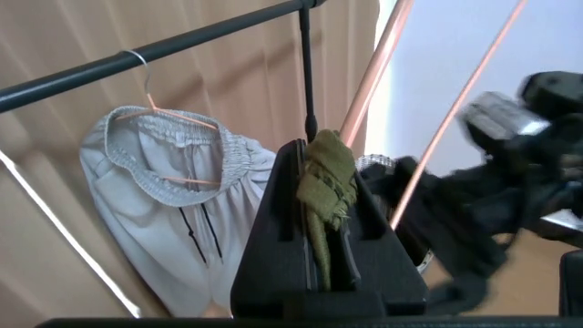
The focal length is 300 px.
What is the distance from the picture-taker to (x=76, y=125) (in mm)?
560

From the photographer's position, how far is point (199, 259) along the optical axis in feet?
2.054

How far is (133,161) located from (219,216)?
0.579 feet

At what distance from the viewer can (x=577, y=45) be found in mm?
966

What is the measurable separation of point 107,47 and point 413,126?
1.346 meters

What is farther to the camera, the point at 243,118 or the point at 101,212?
the point at 243,118

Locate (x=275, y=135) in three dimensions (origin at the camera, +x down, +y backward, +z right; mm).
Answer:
(-105, -1068, -47)

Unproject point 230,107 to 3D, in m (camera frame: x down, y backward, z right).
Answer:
(-0.166, -0.870, -0.169)

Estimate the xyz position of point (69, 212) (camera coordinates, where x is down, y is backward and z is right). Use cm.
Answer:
(9.1, -55.2, -41.2)

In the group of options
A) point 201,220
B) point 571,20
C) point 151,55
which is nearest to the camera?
point 151,55

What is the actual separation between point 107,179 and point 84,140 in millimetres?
85

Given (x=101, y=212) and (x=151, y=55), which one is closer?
(x=151, y=55)

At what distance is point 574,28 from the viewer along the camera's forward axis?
0.938m

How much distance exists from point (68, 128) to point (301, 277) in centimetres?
63.9

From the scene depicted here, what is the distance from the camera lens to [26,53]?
0.480 meters

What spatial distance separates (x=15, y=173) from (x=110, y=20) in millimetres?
317

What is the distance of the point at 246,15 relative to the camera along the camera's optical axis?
537mm

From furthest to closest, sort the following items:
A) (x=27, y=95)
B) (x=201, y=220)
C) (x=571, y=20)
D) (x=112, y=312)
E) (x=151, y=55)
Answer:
(x=571, y=20) → (x=112, y=312) → (x=201, y=220) → (x=151, y=55) → (x=27, y=95)

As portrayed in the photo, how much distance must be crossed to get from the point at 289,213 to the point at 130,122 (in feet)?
1.593

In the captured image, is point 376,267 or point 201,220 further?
point 201,220

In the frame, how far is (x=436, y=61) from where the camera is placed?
126.2 centimetres

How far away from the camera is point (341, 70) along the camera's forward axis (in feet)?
4.192

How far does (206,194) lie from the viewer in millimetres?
484
